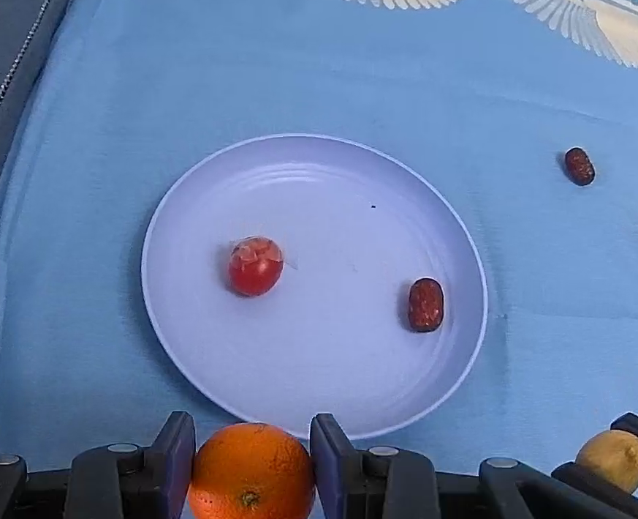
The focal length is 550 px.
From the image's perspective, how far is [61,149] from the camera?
339 millimetres

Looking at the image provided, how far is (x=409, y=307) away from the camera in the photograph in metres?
0.323

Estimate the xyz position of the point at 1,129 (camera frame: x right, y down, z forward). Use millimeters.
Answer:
(-214, -92, 319)

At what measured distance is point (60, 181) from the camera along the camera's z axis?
1.070ft

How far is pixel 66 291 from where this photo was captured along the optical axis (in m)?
0.290

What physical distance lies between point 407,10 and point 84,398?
0.470 metres

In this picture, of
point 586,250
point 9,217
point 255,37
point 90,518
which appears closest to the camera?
point 90,518

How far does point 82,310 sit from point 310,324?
0.132m

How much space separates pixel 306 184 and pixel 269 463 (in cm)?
25.1

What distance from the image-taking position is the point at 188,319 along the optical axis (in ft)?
0.960

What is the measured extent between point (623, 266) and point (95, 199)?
1.308 ft

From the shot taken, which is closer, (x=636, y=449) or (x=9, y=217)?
(x=636, y=449)

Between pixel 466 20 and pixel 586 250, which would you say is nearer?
pixel 586 250

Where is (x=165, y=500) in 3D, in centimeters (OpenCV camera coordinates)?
(-2.8, 4.6, 9.3)

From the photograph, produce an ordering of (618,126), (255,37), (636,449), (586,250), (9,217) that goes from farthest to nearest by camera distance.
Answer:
(618,126), (255,37), (586,250), (9,217), (636,449)

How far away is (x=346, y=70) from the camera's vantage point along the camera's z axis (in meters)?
0.447

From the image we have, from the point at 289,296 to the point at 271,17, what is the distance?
0.955ft

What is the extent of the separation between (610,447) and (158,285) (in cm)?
23.6

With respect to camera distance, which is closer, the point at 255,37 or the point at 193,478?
the point at 193,478

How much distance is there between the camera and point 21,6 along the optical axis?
339 millimetres

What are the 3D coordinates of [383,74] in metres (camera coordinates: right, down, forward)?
(0.058, -0.161, 0.454)

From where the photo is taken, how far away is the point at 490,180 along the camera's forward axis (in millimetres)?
410

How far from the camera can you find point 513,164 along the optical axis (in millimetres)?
425
